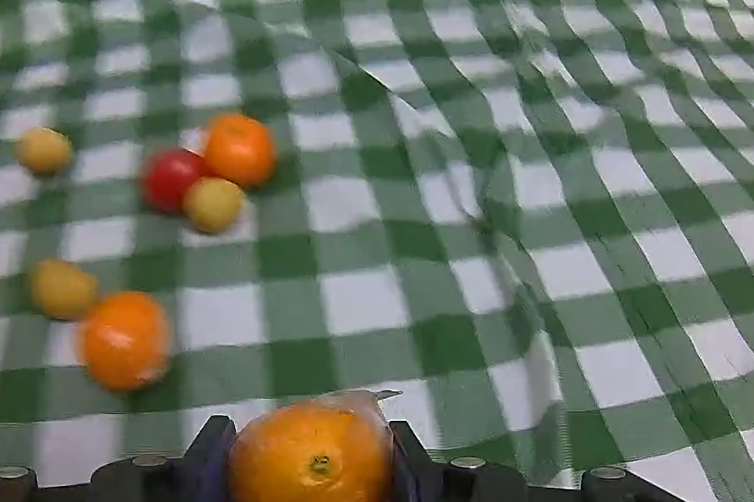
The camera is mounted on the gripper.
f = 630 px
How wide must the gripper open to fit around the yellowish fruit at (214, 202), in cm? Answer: 2.7
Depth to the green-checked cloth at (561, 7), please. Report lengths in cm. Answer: 42.8
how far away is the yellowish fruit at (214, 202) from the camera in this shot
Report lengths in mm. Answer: 286
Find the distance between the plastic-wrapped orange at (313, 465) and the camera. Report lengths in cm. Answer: 10.8
